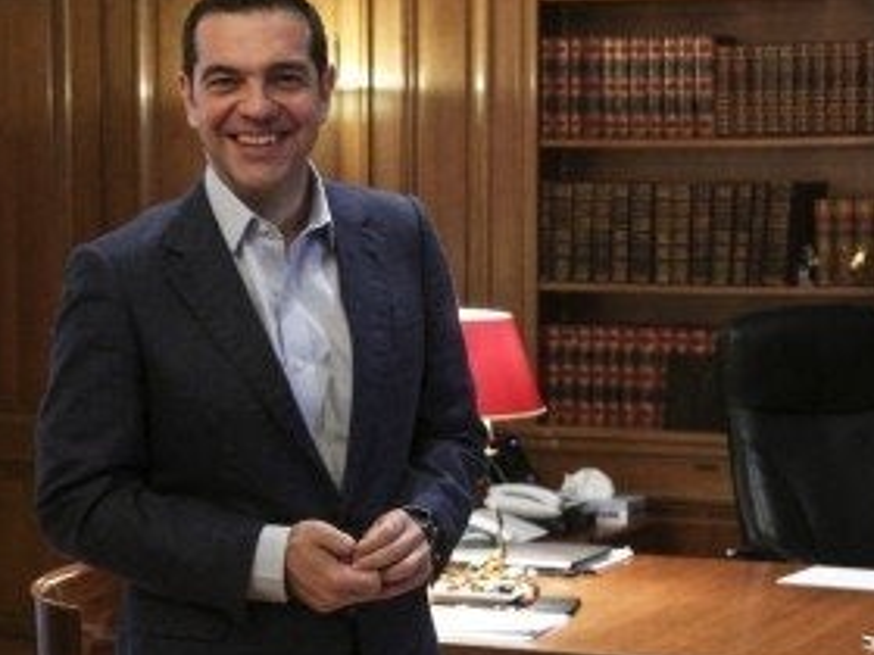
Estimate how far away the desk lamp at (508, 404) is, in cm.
397.5
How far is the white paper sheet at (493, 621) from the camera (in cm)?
310.7
